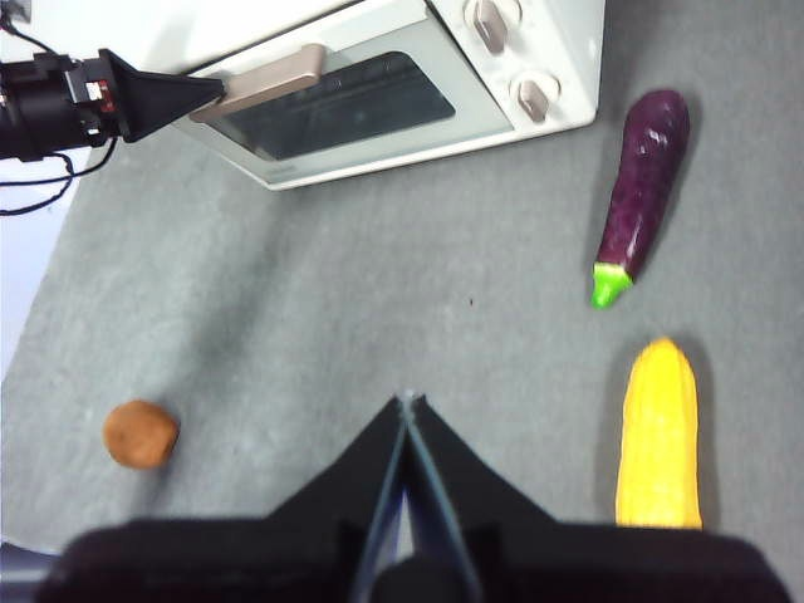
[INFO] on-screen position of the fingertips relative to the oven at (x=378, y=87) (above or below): below
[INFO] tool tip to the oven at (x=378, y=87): 37 cm
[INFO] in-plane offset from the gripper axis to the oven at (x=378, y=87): left: 3 cm, then up: 7 cm
